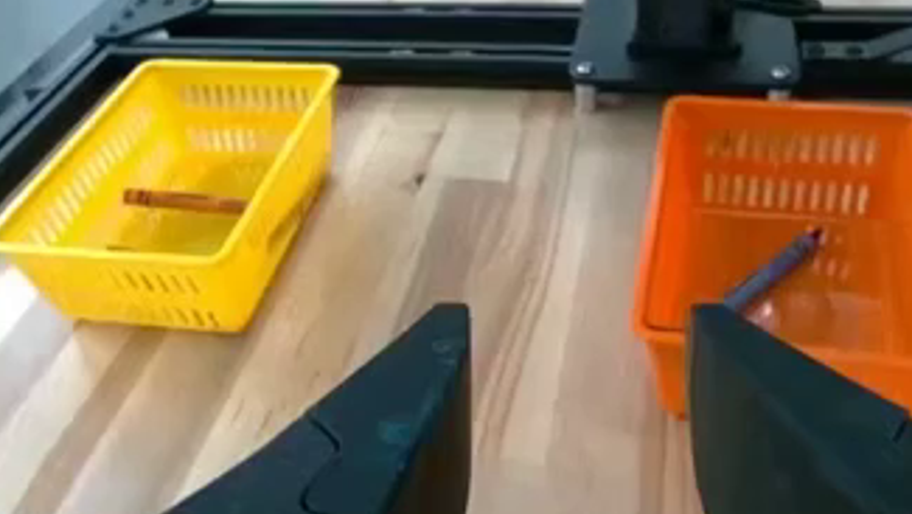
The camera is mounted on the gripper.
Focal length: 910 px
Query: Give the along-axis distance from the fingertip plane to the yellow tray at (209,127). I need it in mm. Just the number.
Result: 384
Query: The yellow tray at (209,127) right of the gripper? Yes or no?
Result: No.
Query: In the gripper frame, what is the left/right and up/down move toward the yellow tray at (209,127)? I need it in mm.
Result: 174 to the left; 81 down
